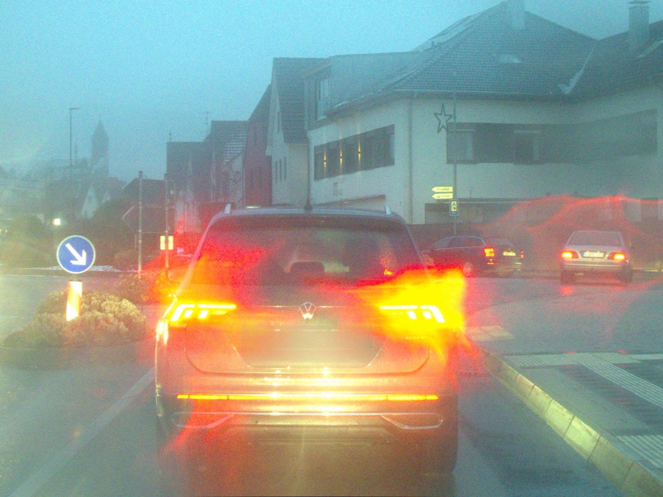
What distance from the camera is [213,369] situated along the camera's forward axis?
25.2 ft

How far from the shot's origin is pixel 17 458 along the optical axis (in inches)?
361

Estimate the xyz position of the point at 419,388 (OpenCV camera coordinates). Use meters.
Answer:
(0.48, 0.76, 7.74)

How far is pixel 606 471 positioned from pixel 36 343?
8597 millimetres

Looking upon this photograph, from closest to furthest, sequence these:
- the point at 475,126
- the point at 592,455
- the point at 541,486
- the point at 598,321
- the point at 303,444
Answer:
the point at 303,444 → the point at 541,486 → the point at 592,455 → the point at 598,321 → the point at 475,126

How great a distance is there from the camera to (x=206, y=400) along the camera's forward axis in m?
7.72

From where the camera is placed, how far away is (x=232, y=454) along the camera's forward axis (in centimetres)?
766

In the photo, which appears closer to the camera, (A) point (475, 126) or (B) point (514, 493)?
(B) point (514, 493)

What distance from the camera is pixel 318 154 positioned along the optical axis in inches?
3092

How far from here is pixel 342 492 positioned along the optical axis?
784cm

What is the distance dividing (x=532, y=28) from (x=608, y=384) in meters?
56.4

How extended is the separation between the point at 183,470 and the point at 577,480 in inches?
99.9

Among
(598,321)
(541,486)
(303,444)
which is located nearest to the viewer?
(303,444)

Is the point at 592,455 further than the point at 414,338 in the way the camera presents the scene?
Yes

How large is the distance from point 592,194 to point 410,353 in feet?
178

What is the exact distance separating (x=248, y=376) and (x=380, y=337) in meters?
0.75

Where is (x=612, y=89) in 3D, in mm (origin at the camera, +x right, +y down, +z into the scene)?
(11450, -6428, 58030)

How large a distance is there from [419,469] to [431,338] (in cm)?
73

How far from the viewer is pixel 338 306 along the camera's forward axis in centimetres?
777

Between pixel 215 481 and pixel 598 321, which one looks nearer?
pixel 215 481

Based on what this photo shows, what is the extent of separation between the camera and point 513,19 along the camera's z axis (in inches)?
2644

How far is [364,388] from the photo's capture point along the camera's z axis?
7.67 m

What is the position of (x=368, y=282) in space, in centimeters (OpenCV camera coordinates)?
(20, 18, 776)
